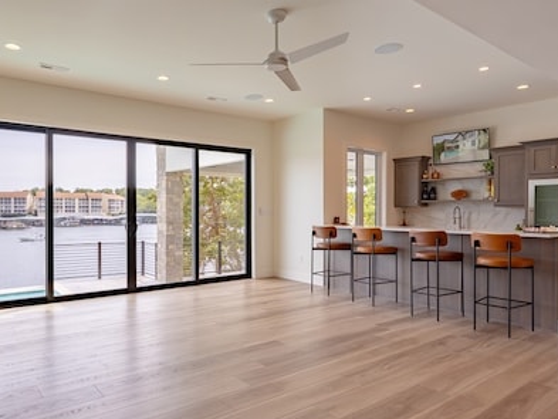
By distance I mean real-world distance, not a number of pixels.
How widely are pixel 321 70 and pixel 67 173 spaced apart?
364 centimetres

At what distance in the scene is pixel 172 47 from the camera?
13.1 feet

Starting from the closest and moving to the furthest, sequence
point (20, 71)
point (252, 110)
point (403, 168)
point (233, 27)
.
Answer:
point (233, 27)
point (20, 71)
point (252, 110)
point (403, 168)

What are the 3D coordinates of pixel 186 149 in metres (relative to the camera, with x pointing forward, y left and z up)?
(6.64, 1.59, 1.01)

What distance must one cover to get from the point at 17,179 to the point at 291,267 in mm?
4720

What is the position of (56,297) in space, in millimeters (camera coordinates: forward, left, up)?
(5106, 3066, -1211)

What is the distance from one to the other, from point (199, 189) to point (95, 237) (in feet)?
6.34

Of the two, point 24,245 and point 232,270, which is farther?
point 232,270

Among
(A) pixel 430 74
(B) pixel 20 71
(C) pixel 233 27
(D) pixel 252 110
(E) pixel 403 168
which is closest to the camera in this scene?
(C) pixel 233 27

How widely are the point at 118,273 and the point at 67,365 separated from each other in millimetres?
2813

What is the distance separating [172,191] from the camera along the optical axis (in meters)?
6.46

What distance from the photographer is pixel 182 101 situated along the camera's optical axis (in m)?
6.09

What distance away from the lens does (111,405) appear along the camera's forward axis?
98.1 inches

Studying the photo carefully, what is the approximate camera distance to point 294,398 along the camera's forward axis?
277cm

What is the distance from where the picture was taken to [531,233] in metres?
4.89

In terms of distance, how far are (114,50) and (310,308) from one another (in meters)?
3.83

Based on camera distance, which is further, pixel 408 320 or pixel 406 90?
pixel 406 90

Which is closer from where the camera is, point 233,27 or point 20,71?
point 233,27

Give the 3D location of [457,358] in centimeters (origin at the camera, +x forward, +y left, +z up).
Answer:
(372, -149, -128)

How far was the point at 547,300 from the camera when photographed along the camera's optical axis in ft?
15.8

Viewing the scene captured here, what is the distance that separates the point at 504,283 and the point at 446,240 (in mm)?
786

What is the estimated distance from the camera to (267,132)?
7.71m

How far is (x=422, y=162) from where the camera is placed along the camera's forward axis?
8.13 metres
